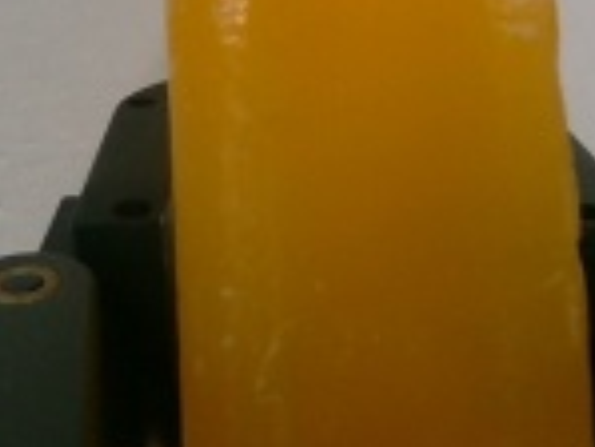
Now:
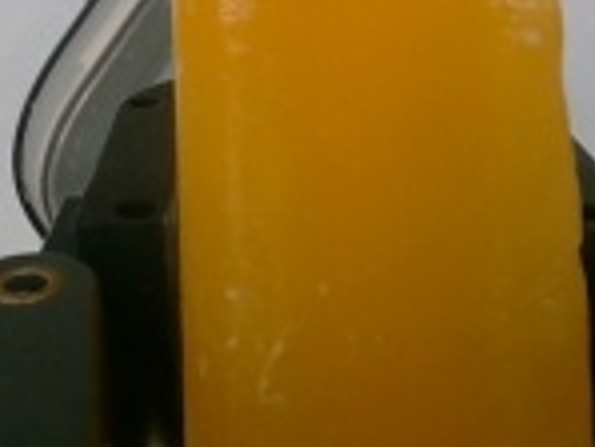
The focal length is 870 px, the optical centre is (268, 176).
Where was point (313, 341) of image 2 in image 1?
moved
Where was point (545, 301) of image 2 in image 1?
moved
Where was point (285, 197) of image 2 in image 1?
moved
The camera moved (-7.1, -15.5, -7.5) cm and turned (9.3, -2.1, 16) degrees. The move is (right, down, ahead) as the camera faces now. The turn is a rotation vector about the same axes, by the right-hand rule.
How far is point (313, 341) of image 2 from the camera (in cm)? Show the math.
Same point in image 1: it moved, so can't triangulate
Depth ≈ 7.3 cm
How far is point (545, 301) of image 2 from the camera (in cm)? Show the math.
Same point in image 1: it moved, so can't triangulate
Depth ≈ 7.5 cm
